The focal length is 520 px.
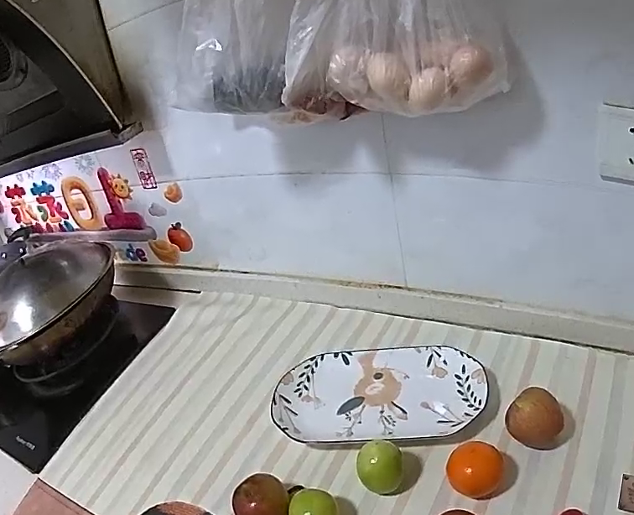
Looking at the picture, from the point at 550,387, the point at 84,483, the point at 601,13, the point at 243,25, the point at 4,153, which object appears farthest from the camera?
the point at 4,153

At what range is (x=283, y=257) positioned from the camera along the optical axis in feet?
2.823

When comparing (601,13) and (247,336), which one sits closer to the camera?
(601,13)

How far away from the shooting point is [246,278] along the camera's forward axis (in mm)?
918

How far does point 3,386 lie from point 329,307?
69.3cm

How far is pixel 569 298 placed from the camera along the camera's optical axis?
2.085 feet

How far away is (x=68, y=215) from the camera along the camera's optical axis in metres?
1.108

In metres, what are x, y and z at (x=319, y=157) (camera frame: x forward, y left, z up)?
(0.717, 0.001, 0.140)

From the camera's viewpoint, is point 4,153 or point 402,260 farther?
point 4,153

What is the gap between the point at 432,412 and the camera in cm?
59.7

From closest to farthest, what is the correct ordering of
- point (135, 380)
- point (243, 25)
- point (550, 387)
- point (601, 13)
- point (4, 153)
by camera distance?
point (601, 13) < point (243, 25) < point (550, 387) < point (135, 380) < point (4, 153)

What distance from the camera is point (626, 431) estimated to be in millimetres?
504

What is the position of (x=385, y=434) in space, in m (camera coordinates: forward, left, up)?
(0.583, -0.079, -0.208)

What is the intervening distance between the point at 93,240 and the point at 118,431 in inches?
21.00

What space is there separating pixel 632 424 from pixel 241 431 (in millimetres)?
501

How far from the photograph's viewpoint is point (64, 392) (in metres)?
0.826

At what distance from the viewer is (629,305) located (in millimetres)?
590

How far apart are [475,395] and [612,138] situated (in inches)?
13.72

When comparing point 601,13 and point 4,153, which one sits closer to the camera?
point 601,13

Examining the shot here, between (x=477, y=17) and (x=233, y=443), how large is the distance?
577 mm

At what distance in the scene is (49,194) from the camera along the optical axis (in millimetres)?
1102

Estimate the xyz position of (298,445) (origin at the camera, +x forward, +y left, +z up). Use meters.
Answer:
(0.614, 0.027, -0.230)

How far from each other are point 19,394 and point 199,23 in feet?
2.436
